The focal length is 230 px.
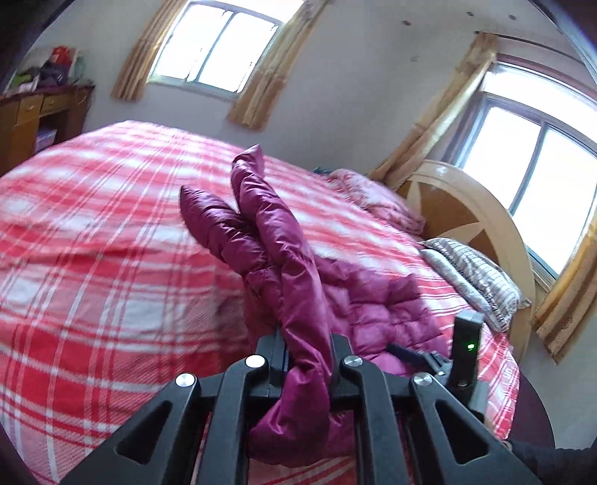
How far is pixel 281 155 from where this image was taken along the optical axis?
2.177 m

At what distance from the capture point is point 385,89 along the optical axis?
1.950 metres

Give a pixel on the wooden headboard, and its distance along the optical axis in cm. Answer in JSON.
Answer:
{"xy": [466, 209], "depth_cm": 107.9}

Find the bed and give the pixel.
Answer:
(93, 261)

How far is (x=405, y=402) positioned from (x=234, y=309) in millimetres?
242

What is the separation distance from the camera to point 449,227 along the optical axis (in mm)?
1190

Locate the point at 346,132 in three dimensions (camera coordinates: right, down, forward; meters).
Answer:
(0.510, -1.356, 2.204)

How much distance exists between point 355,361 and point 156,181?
1.879 ft

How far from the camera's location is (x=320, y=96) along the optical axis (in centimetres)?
190.0

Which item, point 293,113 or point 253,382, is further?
point 293,113

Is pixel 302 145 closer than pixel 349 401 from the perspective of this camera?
No

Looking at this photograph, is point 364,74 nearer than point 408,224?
No

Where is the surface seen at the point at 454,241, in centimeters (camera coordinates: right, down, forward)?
(77.8, -7.4, 96.5)

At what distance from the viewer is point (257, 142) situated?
2.031 m

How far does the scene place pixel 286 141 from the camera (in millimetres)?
2112

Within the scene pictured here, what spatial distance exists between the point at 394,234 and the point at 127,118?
243.5 cm

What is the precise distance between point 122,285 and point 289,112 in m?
2.256

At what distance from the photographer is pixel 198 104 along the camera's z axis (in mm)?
1628

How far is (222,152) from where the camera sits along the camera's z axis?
982 mm
